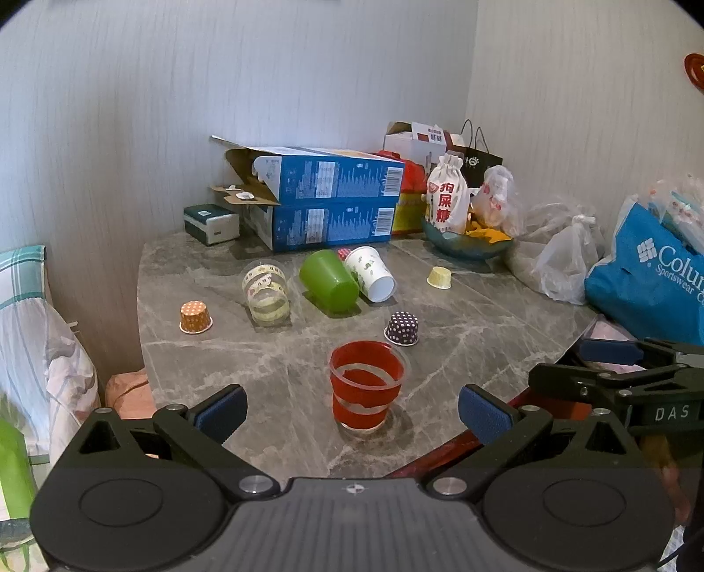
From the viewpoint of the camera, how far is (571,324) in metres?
0.552

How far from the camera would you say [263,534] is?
4.5 cm

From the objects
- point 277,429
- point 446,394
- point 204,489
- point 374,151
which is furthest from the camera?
point 374,151

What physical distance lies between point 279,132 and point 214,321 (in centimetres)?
58.6

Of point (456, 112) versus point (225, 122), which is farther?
point (456, 112)

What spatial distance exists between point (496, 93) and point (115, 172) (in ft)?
4.046

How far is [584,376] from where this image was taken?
134 mm

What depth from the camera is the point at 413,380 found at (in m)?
0.381

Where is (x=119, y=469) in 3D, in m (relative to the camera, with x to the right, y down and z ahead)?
(-0.052, 0.035, 0.054)

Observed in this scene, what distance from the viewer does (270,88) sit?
0.674 meters

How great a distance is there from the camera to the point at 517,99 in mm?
867

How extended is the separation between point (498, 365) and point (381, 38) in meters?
0.963

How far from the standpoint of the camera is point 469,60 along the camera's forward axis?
3.033ft

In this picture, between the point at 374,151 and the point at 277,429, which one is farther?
the point at 374,151

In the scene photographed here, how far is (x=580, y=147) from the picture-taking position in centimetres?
75.4

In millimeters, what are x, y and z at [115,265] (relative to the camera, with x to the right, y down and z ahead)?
(-602, -121, 669)

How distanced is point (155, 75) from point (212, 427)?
0.809m

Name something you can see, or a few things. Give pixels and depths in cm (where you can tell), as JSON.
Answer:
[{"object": "blue Columbia bag", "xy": [647, 282]}, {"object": "white paper cup", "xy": [370, 273], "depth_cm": 50.9}, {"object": "grey marble table", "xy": [462, 317], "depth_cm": 52.3}, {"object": "green cup", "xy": [329, 282], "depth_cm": 46.6}]
